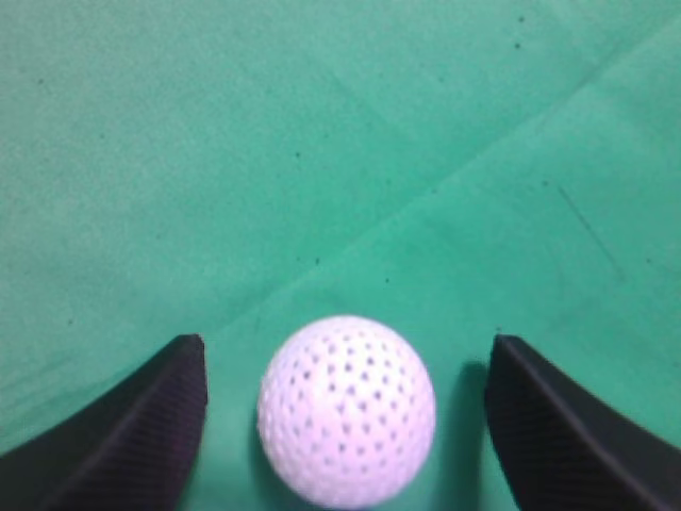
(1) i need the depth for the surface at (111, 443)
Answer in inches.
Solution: roughly 3.0 in
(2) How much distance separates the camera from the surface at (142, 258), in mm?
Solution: roughly 143 mm
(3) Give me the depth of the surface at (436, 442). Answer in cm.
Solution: roughly 14.3 cm
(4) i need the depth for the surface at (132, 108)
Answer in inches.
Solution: roughly 5.5 in
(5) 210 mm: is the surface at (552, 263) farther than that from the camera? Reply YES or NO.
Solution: NO
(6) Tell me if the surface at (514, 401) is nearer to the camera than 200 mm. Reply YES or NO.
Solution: YES
